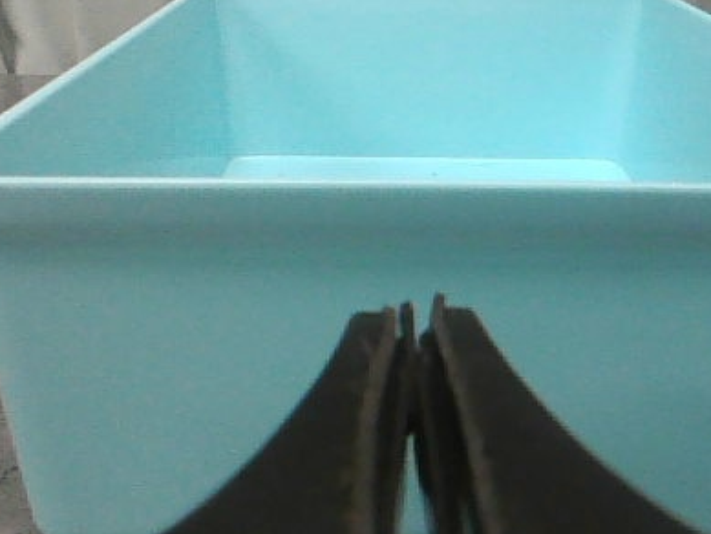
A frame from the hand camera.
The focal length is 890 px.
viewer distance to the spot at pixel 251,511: 7.4 cm
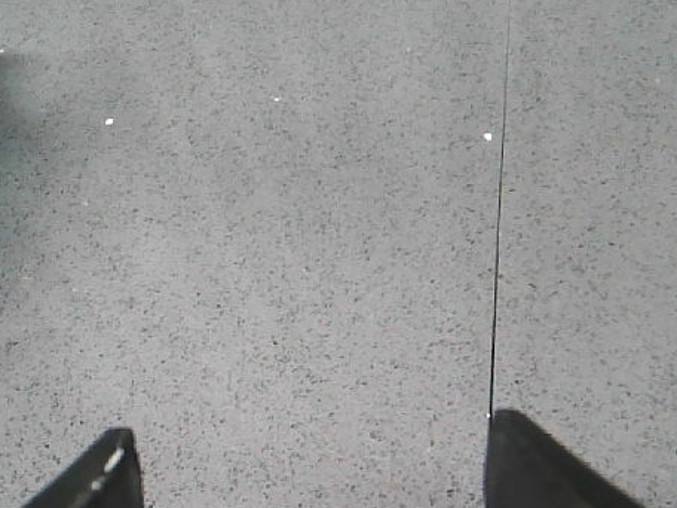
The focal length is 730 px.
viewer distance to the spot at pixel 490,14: 52.5 cm
